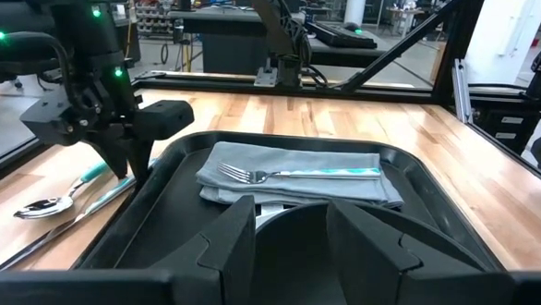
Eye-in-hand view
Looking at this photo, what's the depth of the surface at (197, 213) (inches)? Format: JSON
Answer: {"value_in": 13.4}
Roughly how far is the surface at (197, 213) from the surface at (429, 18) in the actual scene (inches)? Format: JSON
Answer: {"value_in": 25.8}
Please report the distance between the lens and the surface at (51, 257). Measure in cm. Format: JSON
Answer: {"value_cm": 27.2}
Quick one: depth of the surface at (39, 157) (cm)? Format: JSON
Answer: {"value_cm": 43.2}
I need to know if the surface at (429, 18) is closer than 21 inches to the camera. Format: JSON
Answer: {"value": false}
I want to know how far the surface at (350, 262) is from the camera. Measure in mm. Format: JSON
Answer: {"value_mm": 83}
